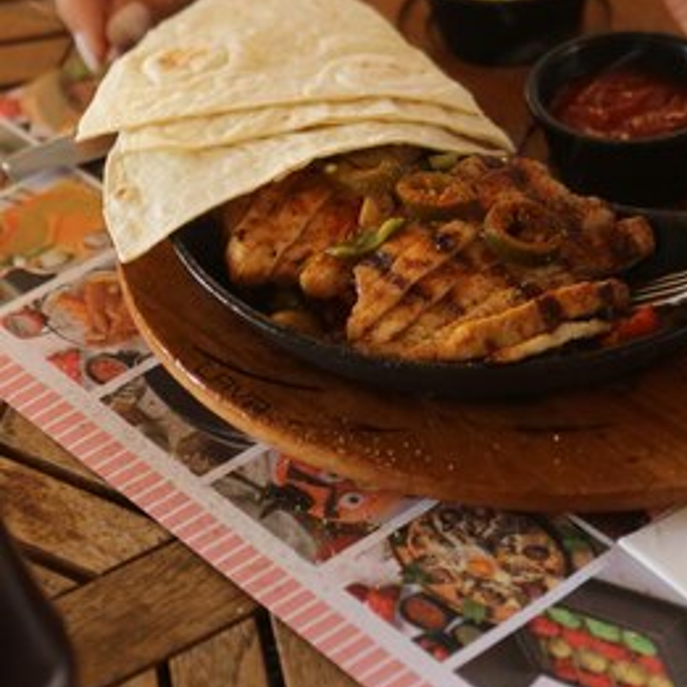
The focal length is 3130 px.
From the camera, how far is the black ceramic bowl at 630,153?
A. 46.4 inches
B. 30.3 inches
A
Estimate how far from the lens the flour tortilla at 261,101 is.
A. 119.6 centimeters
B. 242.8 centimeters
A
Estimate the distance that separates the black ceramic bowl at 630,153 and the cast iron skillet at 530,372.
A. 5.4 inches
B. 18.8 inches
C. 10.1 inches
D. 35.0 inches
A
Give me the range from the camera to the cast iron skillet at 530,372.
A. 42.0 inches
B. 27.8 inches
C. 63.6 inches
A
